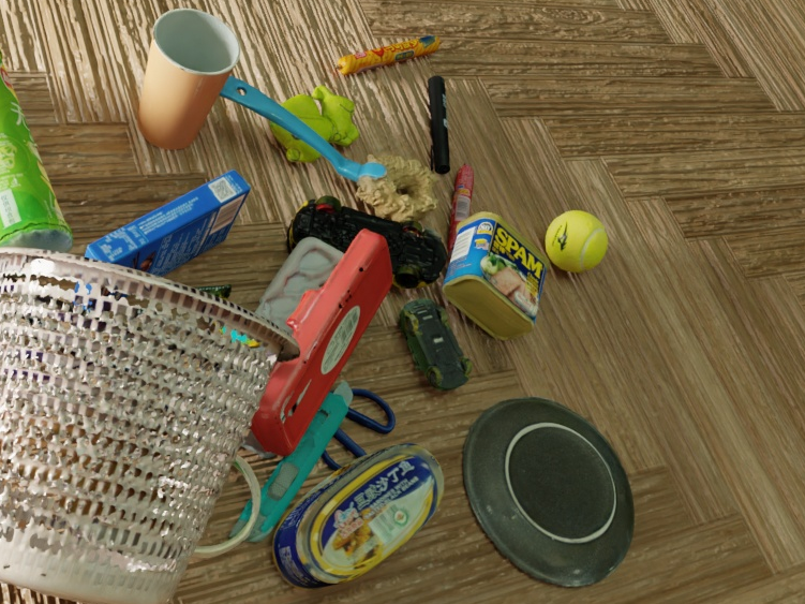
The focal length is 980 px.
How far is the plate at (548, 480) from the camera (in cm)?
88.8
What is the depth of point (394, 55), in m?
1.115
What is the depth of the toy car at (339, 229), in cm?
94.1
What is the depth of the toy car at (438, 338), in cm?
91.0
